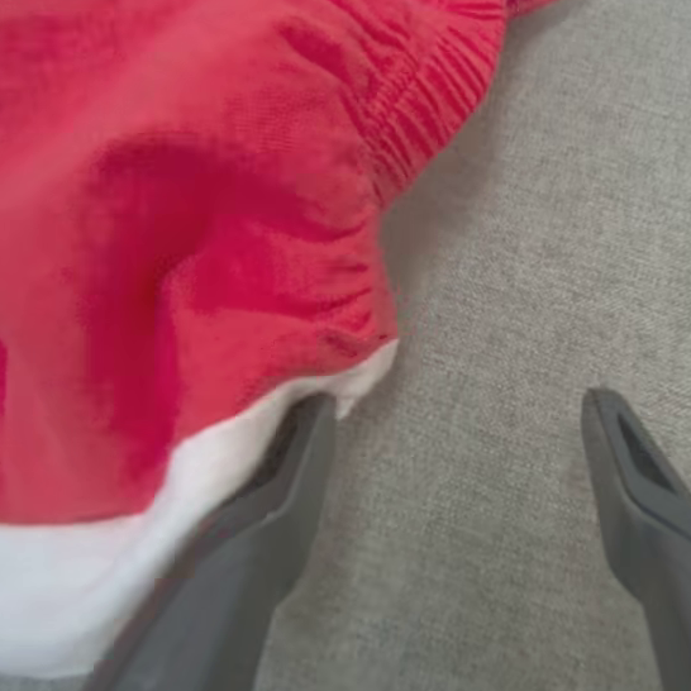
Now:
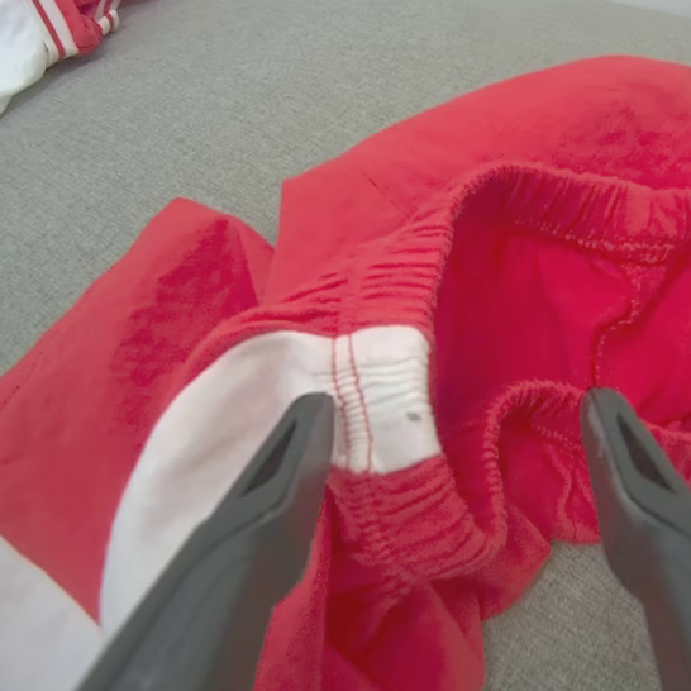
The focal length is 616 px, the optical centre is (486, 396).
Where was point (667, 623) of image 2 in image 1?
on the gripper
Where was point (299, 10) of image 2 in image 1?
out of view
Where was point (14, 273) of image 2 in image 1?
out of view
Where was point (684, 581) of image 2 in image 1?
on the gripper
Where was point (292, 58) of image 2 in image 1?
out of view
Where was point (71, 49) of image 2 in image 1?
out of view
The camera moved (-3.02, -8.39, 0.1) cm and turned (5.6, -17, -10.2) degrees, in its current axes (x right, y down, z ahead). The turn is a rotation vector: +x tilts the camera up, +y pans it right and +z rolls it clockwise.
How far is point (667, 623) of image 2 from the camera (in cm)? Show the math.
In image 1: it moves with the camera, so can't triangulate
Depth ≈ 7.4 cm
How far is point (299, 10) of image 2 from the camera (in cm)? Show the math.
In image 1: out of view, so can't triangulate
Depth ≈ 37.5 cm
